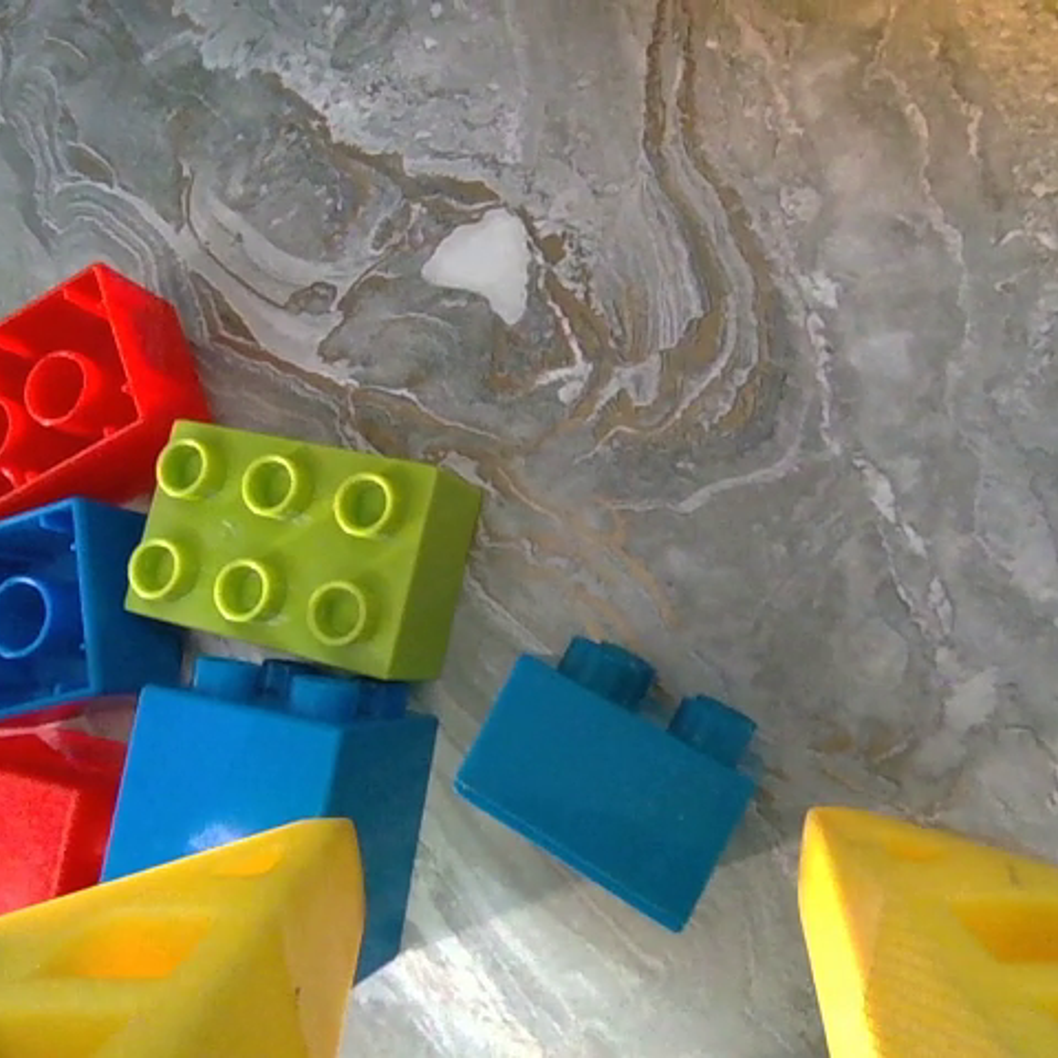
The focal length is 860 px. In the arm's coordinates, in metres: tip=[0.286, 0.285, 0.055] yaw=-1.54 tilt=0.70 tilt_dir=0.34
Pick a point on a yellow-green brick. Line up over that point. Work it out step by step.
Yellow-green brick: at (307, 547)
Where the gripper would land: (594, 848)
Error right in the image ≈ -0.045 m
Error up in the image ≈ 0.040 m
Image right, in the arm's axes = (cos(yaw), sin(yaw)) = (cos(-1.54), sin(-1.54)) = (0.031, -1.000)
Image up, in the arm's axes = (-sin(yaw), cos(yaw)) = (1.000, 0.031)
Move = error right × image right + error up × image up = -0.045 × (0.031, -1.000) + 0.040 × (1.000, 0.031) = (0.039, 0.046) m
New position = tip + move = (0.286, 0.285) + (0.039, 0.046) = (0.325, 0.331) m
Length of the move = √(0.039² + 0.046²) = 0.060 m
Already lined up (within 0.02 m)? 0.060 ≥ 0.02, so no
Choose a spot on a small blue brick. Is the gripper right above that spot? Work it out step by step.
Small blue brick: at (602, 783)
Where the gripper would land: (594, 848)
Error right in the image ≈ 0.001 m
Error up in the image ≈ 0.007 m
Image right, in the arm's axes = (cos(yaw), sin(yaw)) = (cos(-1.54), sin(-1.54)) = (0.031, -1.000)
Image up, in the arm's axes = (-sin(yaw), cos(yaw)) = (1.000, 0.031)
Move = error right × image right + error up × image up = 0.001 × (0.031, -1.000) + 0.007 × (1.000, 0.031) = (0.007, -0.001) m
New position = tip + move = (0.286, 0.285) + (0.007, -0.001) = (0.293, 0.284) m
Length of the move = √(0.007² + (-0.001)²) = 0.007 m
Lined up (within 0.02 m)? 0.007 < 0.02, so yes
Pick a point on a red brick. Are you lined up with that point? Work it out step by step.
Red brick: at (18, 406)
Where the gripper would land: (594, 848)
Error right in the image ≈ -0.102 m
Error up in the image ≈ 0.069 m
Image right, in the arm's axes = (cos(yaw), sin(yaw)) = (cos(-1.54), sin(-1.54)) = (0.031, -1.000)
Image up, in the arm's axes = (-sin(yaw), cos(yaw)) = (1.000, 0.031)
Move = error right × image right + error up × image up = -0.102 × (0.031, -1.000) + 0.069 × (1.000, 0.031) = (0.066, 0.104) m
New position = tip + move = (0.286, 0.285) + (0.066, 0.104) = (0.352, 0.389) m
Length of the move = √(0.066² + 0.104²) = 0.123 m
Lined up (within 0.02 m)? 0.123 ≥ 0.02, so no
